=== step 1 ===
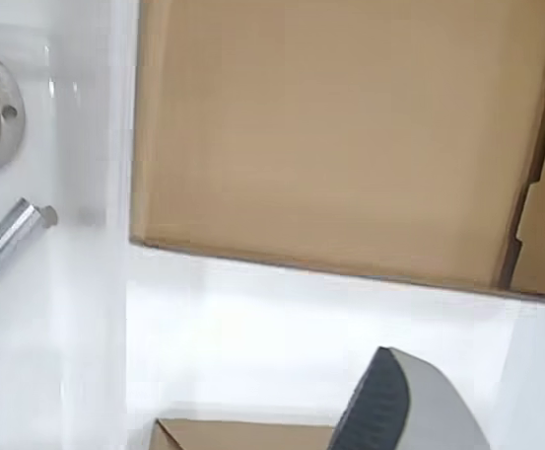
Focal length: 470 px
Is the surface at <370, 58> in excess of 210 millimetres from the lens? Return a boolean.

True

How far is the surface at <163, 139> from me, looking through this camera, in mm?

264 millimetres.

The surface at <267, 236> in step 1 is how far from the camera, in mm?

300 millimetres.

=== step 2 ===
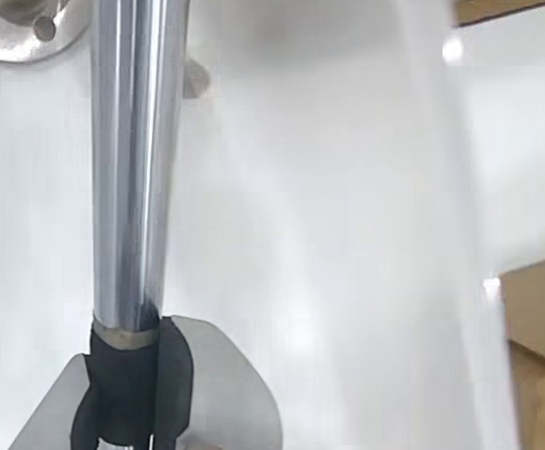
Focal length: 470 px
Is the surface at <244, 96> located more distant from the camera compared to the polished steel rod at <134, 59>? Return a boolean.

True

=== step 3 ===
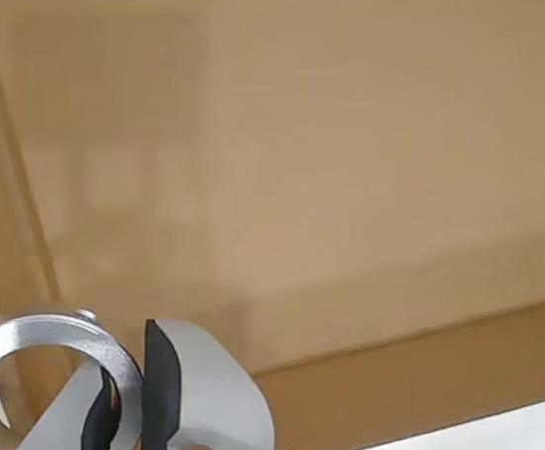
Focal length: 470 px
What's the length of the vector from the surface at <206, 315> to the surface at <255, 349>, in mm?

28 millimetres.

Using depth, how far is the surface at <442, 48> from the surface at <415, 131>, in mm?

34 millimetres.

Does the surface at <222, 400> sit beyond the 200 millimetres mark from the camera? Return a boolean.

False

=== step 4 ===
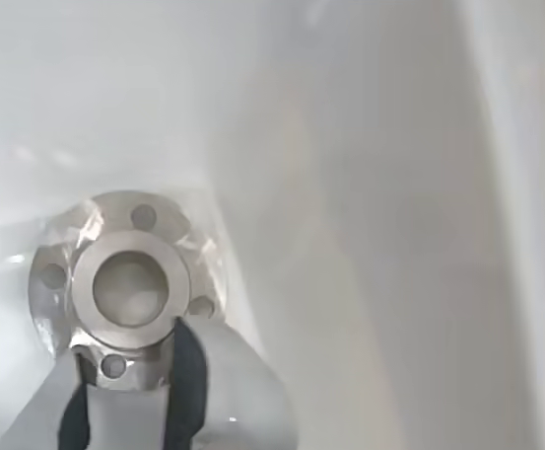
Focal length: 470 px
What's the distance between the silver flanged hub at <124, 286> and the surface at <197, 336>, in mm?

36 millimetres.

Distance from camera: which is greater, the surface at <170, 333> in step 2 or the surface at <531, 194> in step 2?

The surface at <531, 194> in step 2.

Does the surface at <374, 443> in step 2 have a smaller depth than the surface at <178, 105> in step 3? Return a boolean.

False

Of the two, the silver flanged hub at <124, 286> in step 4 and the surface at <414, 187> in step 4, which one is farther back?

The surface at <414, 187> in step 4.

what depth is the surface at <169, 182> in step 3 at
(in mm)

191 millimetres.

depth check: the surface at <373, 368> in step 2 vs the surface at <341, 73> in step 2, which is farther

The surface at <373, 368> in step 2.

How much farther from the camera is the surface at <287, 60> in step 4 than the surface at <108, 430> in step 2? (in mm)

67 millimetres.

